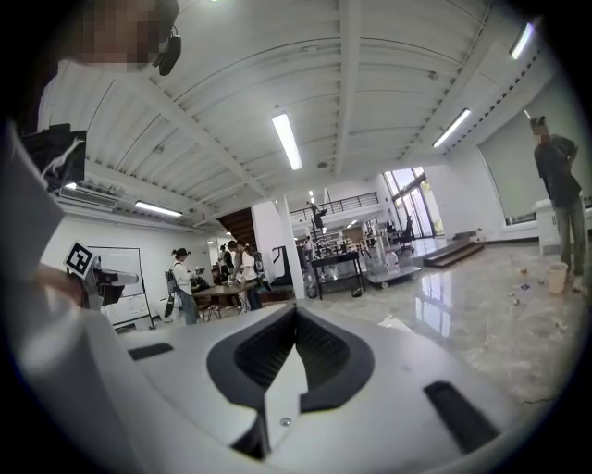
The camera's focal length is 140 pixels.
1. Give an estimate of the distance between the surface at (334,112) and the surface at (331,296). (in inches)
132.1
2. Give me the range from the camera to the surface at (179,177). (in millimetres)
2111
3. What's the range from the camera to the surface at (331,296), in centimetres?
281.7
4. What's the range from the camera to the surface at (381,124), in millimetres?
1813
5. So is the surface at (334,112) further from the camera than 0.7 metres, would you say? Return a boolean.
true
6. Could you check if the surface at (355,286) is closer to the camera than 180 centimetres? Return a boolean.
false
